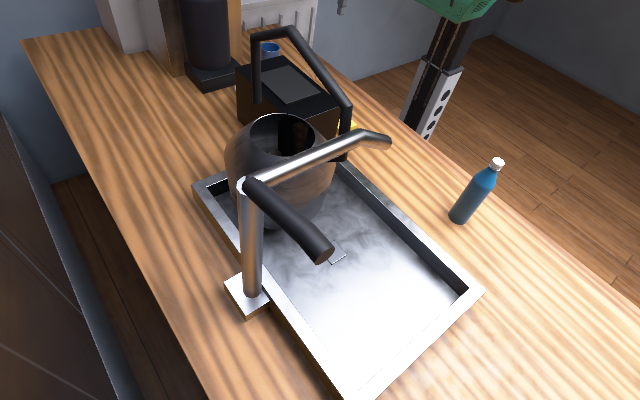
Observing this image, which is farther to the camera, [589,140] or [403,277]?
[589,140]

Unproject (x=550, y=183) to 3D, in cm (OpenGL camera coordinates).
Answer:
(181.8, 13.0, -278.2)

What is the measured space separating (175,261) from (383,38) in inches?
114.20

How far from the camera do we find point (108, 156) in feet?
3.793

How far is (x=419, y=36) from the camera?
3.497 metres

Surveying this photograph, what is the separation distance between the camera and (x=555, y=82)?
3.879m

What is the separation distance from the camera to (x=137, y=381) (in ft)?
5.063

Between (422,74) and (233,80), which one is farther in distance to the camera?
(422,74)

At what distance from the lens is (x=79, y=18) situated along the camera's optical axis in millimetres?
1656

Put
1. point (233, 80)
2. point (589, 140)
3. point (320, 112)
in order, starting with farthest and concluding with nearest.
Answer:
point (589, 140) → point (233, 80) → point (320, 112)

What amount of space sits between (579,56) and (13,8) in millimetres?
4821

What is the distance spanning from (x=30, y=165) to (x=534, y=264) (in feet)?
7.403

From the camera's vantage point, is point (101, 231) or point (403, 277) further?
point (101, 231)

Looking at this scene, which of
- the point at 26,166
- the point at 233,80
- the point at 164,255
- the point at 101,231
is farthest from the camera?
the point at 101,231

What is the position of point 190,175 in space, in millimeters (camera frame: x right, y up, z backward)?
(-424, 80, -1154)

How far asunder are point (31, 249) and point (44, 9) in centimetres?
147.0

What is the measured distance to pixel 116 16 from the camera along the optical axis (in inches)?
55.46

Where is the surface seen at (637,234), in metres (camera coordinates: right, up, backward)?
(2.302, -0.250, -2.558)

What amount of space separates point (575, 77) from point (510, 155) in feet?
6.326

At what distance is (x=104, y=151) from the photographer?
3.829 feet

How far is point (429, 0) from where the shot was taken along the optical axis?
1387mm

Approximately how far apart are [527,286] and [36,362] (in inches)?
45.72

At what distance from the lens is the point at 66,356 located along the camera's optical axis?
1.733 feet
